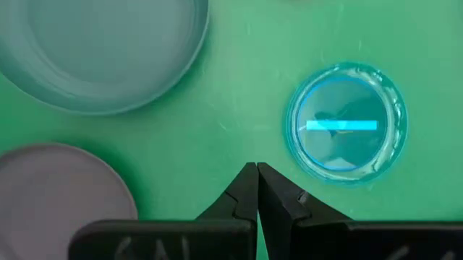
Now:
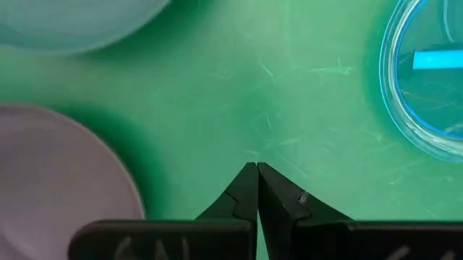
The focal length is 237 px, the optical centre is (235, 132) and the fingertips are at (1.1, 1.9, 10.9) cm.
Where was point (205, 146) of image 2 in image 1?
[183, 174]
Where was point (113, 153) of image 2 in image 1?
[117, 177]
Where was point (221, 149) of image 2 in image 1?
[193, 176]
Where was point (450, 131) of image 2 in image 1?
[327, 165]
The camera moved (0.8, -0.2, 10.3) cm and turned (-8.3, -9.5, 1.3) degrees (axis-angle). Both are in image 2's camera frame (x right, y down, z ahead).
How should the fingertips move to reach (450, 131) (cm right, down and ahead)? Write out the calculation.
Same point in image 1: (327, 165)
Lens distortion: small
Without the rotation = (327, 165) rotated by (8.3, 9.5, -1.3) degrees = (375, 129)
Parallax in x = 375 − 450 = -75 px
Pixels from centre = 375 − 235 = 140 px
Depth = (focal length × move right − pixels from centre × move ahead) / parallax = (237 × 0.8 − 140 × 10.3) / (-75) = (189.6 − 1442) / (-75) = -1252.4 / (-75) = 16.7 cm
Right of the camera ≈ 15.3 cm
Down from the camera ≈ -0.1 cm
From the fingertips = (right, down, depth) − fingertips = (15.3, -0.1, 16.7) − (1.1, 1.9, 10.9) = (14.2, -2.0, 5.8) cm
Would closing now pinch that exact spot? no
